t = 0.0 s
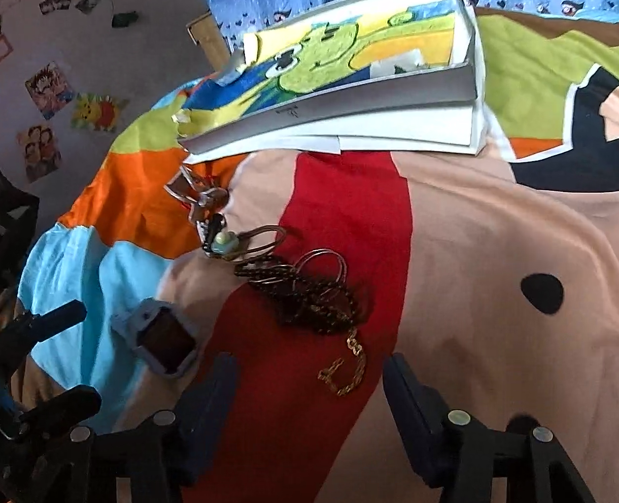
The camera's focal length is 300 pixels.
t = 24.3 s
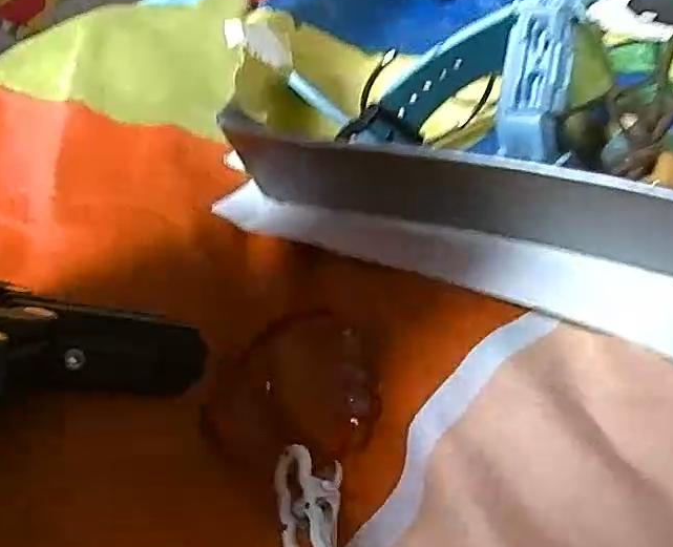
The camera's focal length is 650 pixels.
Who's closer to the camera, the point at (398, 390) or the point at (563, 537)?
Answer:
point at (563, 537)
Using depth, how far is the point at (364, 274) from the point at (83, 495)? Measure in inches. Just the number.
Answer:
3.8
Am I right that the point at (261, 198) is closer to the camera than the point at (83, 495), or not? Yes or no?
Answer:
No
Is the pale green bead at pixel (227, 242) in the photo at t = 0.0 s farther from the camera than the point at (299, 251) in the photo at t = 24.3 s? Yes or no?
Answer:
Yes
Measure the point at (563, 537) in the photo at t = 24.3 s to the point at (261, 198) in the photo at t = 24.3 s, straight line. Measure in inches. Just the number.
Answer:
5.8
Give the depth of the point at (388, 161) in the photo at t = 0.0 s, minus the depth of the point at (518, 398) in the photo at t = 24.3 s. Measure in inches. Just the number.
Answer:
4.2
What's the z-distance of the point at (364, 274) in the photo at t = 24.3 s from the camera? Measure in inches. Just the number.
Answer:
7.3
